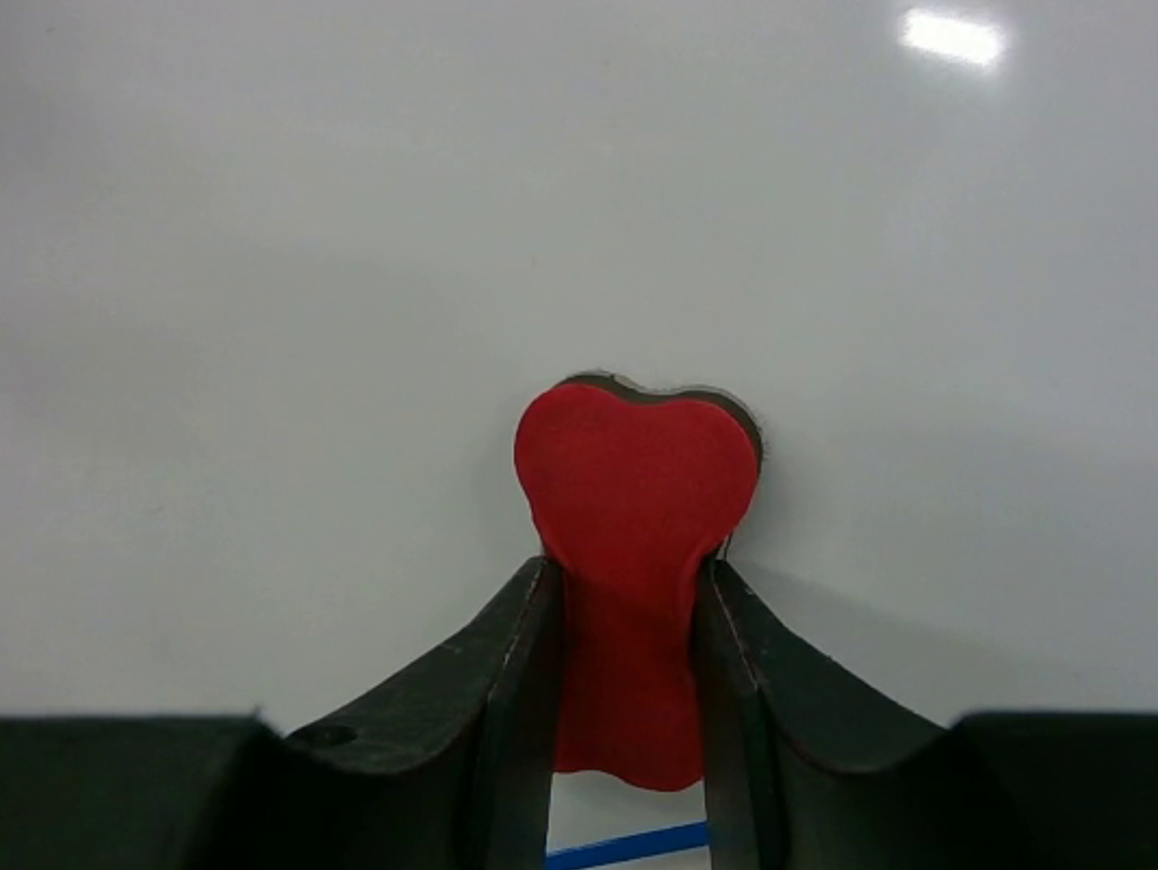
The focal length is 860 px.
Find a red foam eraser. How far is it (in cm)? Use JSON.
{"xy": [638, 478], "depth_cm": 13.3}
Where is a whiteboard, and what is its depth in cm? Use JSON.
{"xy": [296, 207], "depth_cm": 14.4}
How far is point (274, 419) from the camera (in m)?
0.154
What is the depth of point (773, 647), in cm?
9.9
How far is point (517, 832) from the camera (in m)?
0.091
